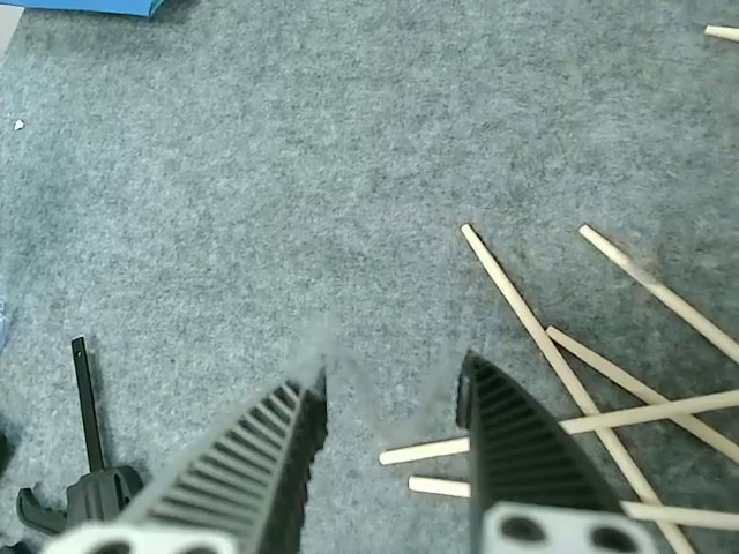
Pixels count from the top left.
the point at (494, 27) camera range (cm) = 27.3
the point at (494, 27) → the point at (24, 521) length (cm) = 35.2
estimated 3D distance, the point at (199, 301) to the point at (42, 357) (cm) = 10.2
the point at (24, 521) depth (cm) = 26.6
depth at the point at (424, 89) (cm) = 27.5
the point at (199, 301) z distance from camera (cm) = 27.9
